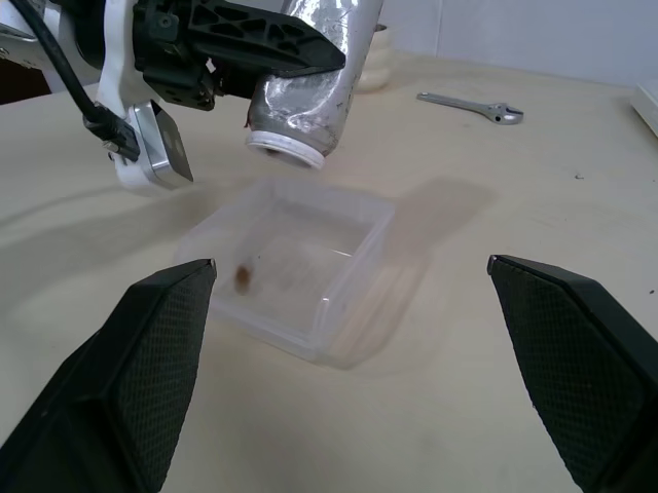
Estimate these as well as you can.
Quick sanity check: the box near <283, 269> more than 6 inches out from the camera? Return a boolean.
True
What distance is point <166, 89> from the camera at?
20.7 centimeters.
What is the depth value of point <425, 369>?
20.5 centimeters.
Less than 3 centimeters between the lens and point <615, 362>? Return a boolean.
False
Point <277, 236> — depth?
30.0 centimeters.
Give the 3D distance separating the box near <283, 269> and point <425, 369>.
11.2 centimeters.
